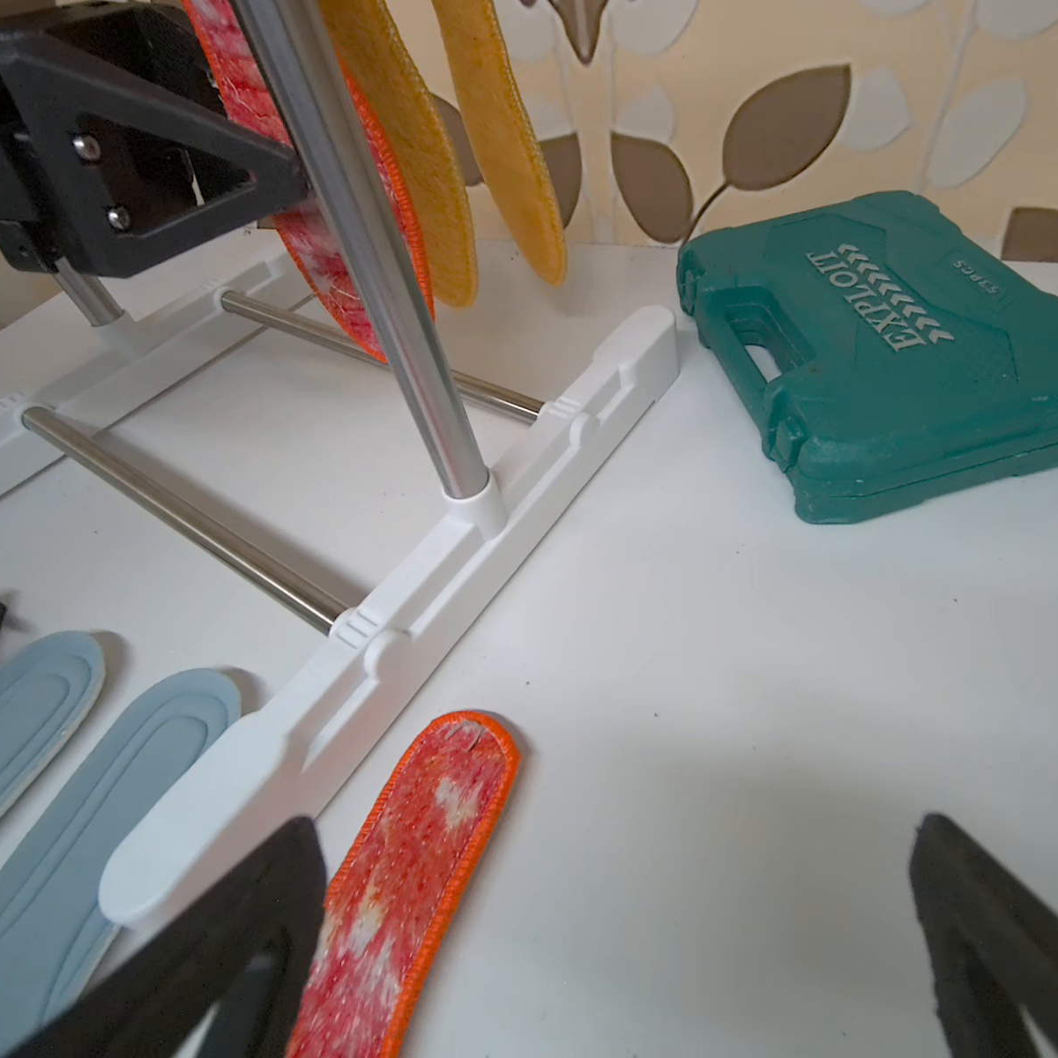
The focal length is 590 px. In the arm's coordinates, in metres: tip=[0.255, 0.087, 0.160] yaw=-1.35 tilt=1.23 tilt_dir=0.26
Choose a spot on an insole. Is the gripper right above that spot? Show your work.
Insole: at (11, 964)
Going straight down, the gripper lands at: (662, 999)
Offset right in the image ~ -0.256 m
Offset up in the image ~ 0.012 m
Image right, in the arm's axes = (cos(yaw), sin(yaw)) = (cos(-1.35), sin(-1.35)) = (0.219, -0.976)
Image up, in the arm's axes = (-sin(yaw), cos(yaw)) = (0.976, 0.219)
Move = offset right * image right + offset up * image up = -0.256 * (0.219, -0.976) + 0.012 * (0.976, 0.219) = (-0.044, 0.252) m
Goal = tip + move = (0.255, 0.087) + (-0.044, 0.252) = (0.211, 0.339) m
Distance to move = sqrt((-0.044)**2 + 0.252**2) = 0.256 m
Lined up (within 0.02 m)? 0.256 >= 0.02, so no
